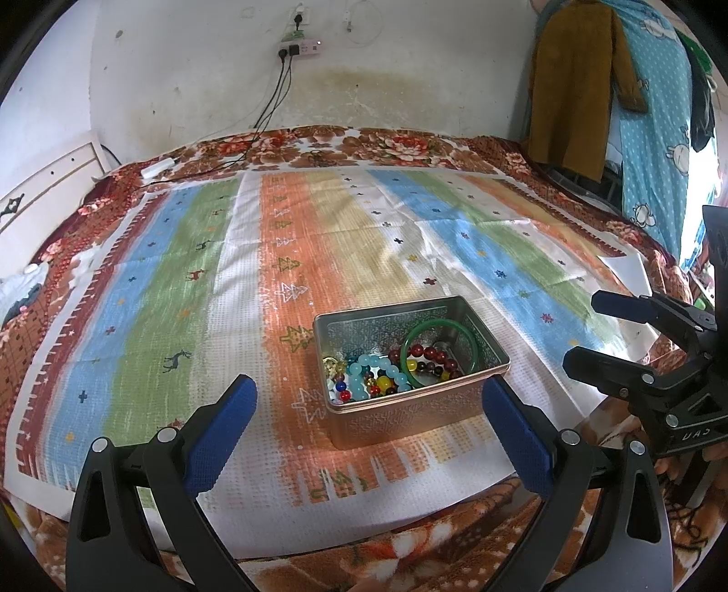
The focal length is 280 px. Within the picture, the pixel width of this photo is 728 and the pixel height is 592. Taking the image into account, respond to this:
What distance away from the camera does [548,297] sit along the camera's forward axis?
38.0 cm

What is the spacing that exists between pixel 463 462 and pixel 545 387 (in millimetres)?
127

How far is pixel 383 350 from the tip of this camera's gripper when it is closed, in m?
0.142

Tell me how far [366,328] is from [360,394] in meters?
0.059

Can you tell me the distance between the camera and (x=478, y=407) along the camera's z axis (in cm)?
21.4

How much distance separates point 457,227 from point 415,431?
0.429 m

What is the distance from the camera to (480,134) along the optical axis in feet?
3.774

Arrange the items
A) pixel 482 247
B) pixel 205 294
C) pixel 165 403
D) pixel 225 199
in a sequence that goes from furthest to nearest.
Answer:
1. pixel 225 199
2. pixel 482 247
3. pixel 205 294
4. pixel 165 403

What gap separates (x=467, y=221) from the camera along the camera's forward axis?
0.556 m

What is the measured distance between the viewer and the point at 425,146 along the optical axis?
0.987 meters

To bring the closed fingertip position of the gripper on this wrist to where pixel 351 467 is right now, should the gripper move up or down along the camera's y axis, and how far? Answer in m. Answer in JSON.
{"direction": "down", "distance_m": 0.093}

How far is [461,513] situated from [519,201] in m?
0.881

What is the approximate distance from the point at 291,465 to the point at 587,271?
0.627 m

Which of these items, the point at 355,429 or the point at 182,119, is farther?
the point at 182,119

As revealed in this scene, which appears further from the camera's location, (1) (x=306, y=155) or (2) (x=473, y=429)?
(1) (x=306, y=155)

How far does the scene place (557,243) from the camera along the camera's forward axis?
54.7cm

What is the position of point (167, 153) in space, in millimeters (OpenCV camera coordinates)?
(-834, -610, 811)

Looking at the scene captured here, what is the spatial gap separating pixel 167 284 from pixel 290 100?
3.068 ft

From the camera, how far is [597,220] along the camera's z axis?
0.732 meters

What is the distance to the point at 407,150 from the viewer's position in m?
0.963

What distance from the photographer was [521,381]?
248mm

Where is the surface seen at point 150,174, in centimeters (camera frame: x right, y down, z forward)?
(-79.9, -46.4, 71.3)

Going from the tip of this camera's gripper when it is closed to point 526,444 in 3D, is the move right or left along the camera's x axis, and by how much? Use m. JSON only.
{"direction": "right", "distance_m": 0.047}

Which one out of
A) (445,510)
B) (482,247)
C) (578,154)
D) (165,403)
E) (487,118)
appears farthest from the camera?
(487,118)

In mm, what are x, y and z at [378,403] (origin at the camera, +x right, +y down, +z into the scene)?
(6, 64, 168)

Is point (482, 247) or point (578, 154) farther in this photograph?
point (578, 154)

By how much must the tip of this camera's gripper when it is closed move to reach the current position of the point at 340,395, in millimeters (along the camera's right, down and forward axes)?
(-24, 47, 102)
